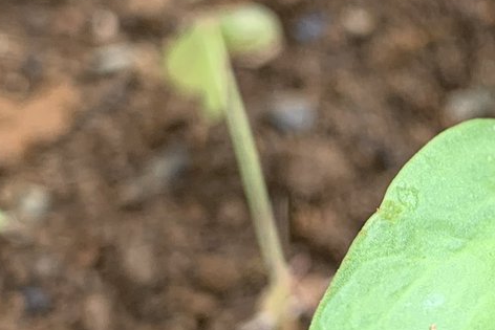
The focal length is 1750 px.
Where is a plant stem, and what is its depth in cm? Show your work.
Pixel: (257, 197)
Edge pixels: (217, 30), (285, 317)
Size in the image = sqrt((285 - 217)^2 + (317 - 30)^2) = 295 px
Real size ≈ 2.2 cm
Distance from the camera = focal length * real size / size in the image = 1750 * 2.2 / 295 = 13.1 cm
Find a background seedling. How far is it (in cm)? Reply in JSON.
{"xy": [224, 102], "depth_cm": 13.3}
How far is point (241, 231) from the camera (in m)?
0.128
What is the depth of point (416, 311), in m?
0.089
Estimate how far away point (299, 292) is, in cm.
12.4
